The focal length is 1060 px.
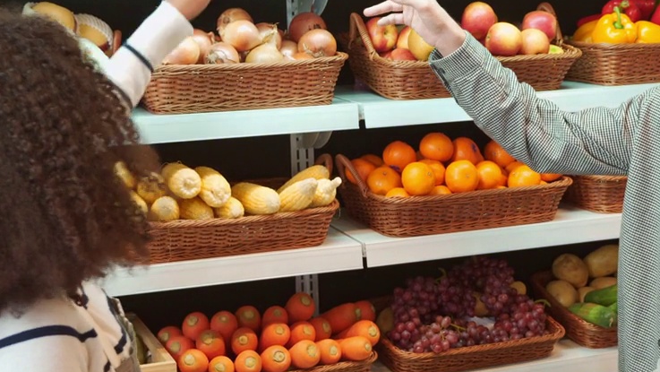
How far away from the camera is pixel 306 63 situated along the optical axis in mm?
2671

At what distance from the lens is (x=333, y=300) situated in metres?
3.35

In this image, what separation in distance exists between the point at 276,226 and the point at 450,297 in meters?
0.63

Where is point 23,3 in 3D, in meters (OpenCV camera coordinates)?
(-0.81, -0.49, 2.87)

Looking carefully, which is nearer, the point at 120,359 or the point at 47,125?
the point at 47,125

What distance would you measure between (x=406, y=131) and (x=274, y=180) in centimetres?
51

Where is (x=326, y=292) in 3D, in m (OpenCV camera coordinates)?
(-0.01, 0.34, 3.33)

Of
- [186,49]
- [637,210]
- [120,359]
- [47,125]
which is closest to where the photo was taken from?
[47,125]

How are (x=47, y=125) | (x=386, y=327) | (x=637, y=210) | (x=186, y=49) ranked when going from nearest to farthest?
(x=47, y=125)
(x=637, y=210)
(x=186, y=49)
(x=386, y=327)

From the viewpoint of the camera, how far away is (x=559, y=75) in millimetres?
2931

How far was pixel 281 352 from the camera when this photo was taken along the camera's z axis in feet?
9.13

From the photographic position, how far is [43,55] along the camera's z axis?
1.25 metres

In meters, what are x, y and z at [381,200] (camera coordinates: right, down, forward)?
(0.14, 0.04, 2.82)

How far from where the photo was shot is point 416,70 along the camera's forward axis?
2.76 meters

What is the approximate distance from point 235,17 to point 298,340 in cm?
88

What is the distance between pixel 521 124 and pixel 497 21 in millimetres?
882

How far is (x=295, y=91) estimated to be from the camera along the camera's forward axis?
270cm

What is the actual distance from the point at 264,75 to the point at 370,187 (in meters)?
0.47

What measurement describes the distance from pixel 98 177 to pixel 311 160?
193 centimetres

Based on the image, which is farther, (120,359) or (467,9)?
(467,9)

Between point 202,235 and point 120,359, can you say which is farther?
point 202,235

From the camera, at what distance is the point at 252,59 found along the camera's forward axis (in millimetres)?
2703

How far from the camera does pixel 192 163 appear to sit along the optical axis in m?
3.11
